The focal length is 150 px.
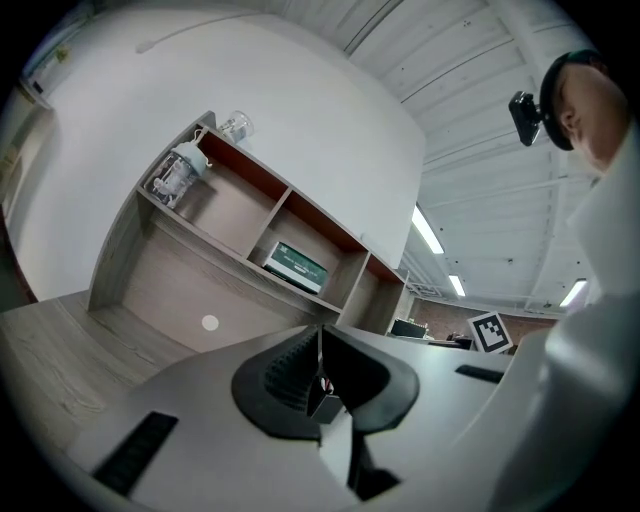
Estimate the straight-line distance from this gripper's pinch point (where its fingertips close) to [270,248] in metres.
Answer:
0.40

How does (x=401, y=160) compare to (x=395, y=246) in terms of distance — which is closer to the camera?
(x=395, y=246)

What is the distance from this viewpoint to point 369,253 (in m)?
0.47

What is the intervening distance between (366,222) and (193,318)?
0.73m

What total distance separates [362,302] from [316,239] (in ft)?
1.14

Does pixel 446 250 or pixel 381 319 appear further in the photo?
pixel 446 250

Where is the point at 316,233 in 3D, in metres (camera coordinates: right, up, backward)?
(-0.010, 0.074, -0.535)

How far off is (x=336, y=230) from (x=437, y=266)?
381.9 cm

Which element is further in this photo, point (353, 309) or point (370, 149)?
point (370, 149)

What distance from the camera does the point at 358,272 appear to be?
459 millimetres

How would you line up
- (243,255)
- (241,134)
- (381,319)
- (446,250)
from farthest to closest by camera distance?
1. (446,250)
2. (381,319)
3. (241,134)
4. (243,255)

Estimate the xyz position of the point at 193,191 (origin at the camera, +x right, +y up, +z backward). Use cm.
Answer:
(-37.6, 18.8, -35.5)

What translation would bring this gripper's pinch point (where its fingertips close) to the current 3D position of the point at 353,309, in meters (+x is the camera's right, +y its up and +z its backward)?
(0.138, -0.183, -0.502)

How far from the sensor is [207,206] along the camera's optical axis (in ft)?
1.24

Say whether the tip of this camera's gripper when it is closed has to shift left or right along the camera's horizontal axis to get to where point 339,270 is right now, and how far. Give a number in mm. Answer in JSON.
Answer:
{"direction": "right", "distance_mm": 67}

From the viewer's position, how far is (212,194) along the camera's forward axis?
38.4 centimetres

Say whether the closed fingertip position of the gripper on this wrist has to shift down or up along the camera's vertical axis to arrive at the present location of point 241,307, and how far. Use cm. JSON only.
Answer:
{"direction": "down", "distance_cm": 11.0}

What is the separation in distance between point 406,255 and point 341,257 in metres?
3.44

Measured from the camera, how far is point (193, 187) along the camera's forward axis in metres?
0.35

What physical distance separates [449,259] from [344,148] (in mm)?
3504

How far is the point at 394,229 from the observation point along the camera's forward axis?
0.74 m

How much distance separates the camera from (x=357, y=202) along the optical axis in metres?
0.63

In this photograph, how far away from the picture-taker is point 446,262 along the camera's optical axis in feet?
9.30

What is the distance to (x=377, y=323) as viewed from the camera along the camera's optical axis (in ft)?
1.88

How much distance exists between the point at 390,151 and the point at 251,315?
3.640ft

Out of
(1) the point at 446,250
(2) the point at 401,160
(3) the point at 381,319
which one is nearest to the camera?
(3) the point at 381,319

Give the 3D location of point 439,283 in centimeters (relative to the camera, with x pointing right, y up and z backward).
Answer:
(351.0, -86.2, -368.0)
